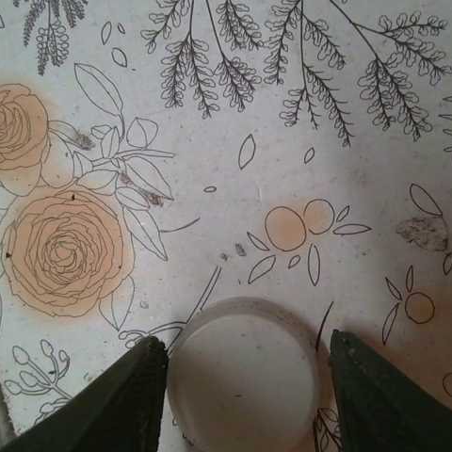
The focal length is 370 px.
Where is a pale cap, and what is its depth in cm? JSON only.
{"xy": [245, 367], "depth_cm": 9.6}
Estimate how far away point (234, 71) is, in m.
0.104
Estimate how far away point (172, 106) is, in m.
0.105
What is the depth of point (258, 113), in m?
0.103
